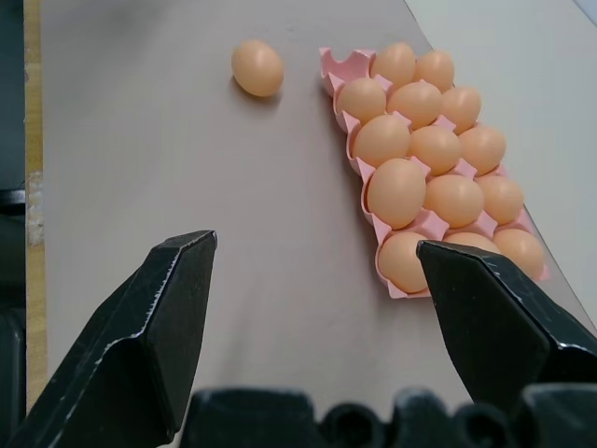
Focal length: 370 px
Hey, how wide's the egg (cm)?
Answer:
4.0cm
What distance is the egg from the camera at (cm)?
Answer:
28.3cm
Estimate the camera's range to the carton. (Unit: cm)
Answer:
33.5cm
